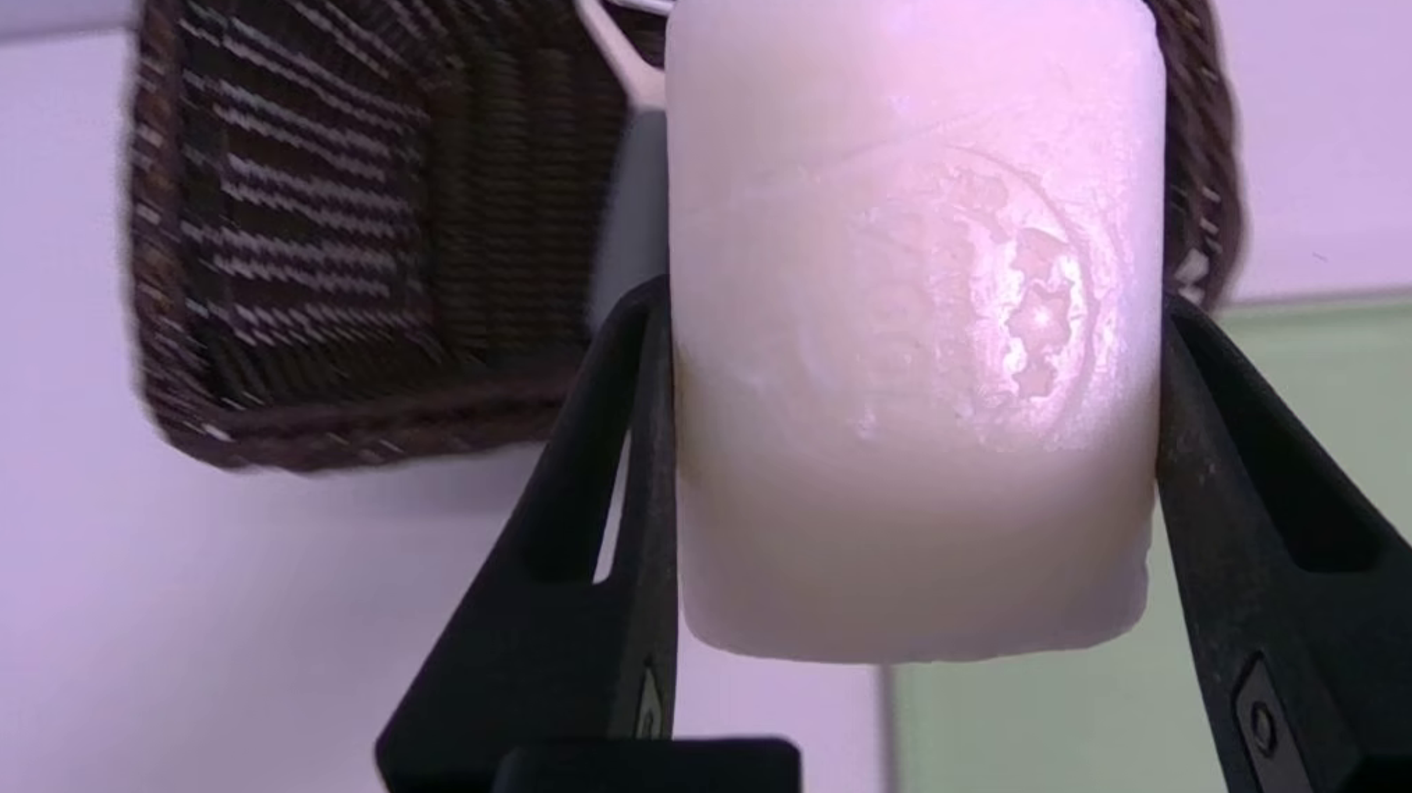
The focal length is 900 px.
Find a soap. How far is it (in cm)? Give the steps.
Pixel: (914, 95)
Opposite edges: (673, 308), (1159, 308)
Size in the image = 1159 − 673 = 486 px
Real size ≈ 6.2 cm
Distance from the camera = focal length × real size ÷ size in the image = 900 × 6.2 ÷ 486 = 11.5 cm
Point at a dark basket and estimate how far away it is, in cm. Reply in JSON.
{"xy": [380, 109], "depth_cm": 33.1}
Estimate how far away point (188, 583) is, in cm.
34.0
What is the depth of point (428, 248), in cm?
33.8
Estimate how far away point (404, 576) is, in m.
0.33
